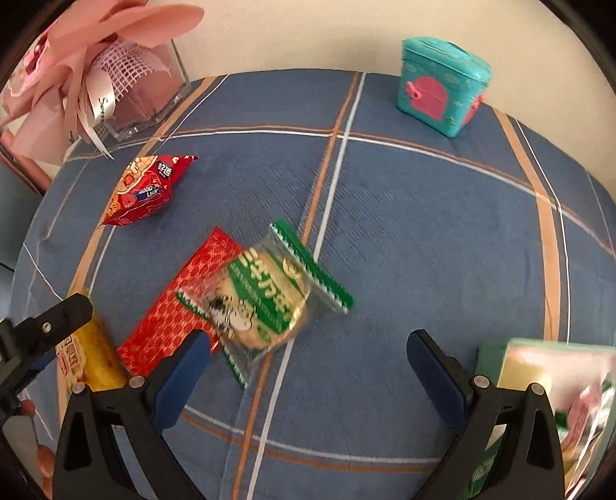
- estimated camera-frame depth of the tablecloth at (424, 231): 0.14m
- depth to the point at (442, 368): 0.07m
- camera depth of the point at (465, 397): 0.05m
